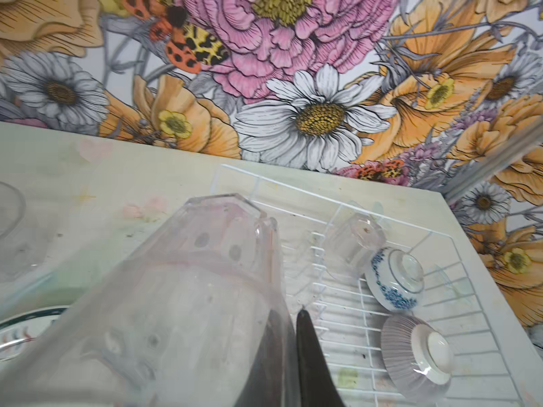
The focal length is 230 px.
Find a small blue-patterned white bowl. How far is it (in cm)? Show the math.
Pixel: (395, 273)
Endpoints: (383, 306), (409, 255)
Size in pixels = √((409 − 383)² + (306 − 255)²) = 57 px
Physical size ≈ 9.6 cm
Depth = focal length × physical size / size in pixels = 230 × 9.6 / 57 = 38.7 cm
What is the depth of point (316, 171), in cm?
61.5
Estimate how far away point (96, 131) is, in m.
0.431
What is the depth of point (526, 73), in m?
0.474
